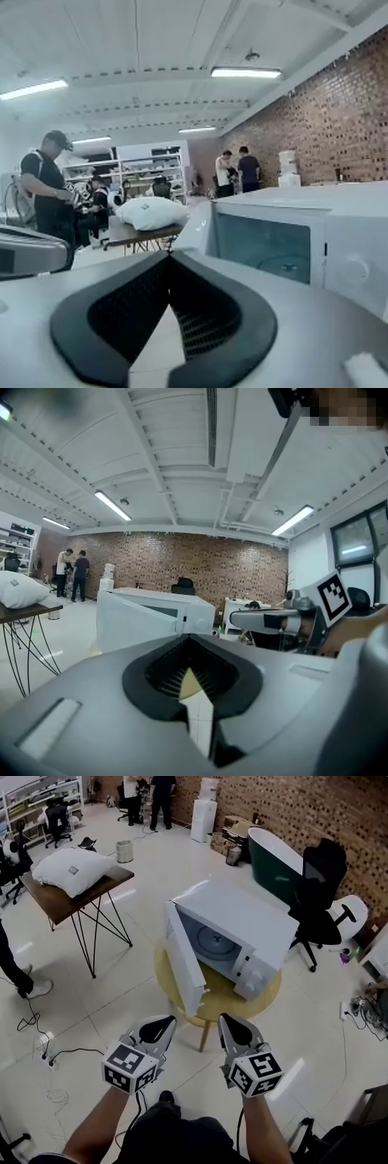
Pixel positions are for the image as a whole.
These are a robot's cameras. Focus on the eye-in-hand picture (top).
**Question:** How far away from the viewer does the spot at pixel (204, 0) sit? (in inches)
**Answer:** ~56.4 inches

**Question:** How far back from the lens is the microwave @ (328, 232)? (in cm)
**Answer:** ~25.9 centimeters

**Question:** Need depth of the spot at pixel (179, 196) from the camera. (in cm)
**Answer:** ~526.4 centimeters

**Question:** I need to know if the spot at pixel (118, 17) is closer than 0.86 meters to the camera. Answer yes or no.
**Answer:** No

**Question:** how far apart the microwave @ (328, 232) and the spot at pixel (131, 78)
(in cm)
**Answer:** ~340.8 centimeters

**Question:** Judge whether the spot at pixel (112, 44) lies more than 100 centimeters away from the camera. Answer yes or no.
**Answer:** Yes

